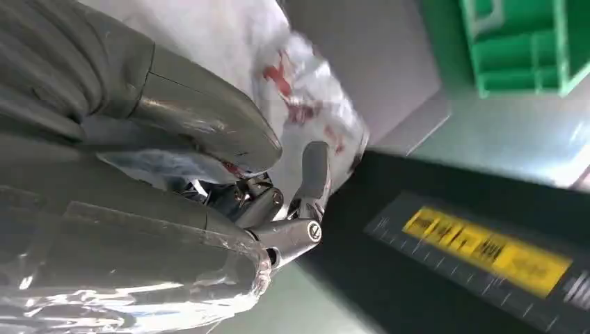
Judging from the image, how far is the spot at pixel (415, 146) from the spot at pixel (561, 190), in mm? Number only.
227

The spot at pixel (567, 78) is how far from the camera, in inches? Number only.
13.9

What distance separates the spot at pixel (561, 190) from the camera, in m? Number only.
0.155

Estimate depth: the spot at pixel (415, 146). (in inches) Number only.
14.9

